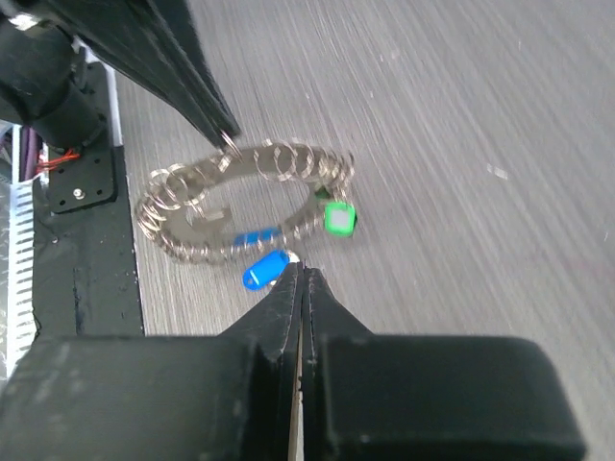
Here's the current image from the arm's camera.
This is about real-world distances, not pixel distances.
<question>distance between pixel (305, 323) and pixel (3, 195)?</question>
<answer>18.3 inches</answer>
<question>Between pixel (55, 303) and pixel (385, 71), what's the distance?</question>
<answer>16.7 inches</answer>
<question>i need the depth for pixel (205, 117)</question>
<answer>6.7 inches</answer>
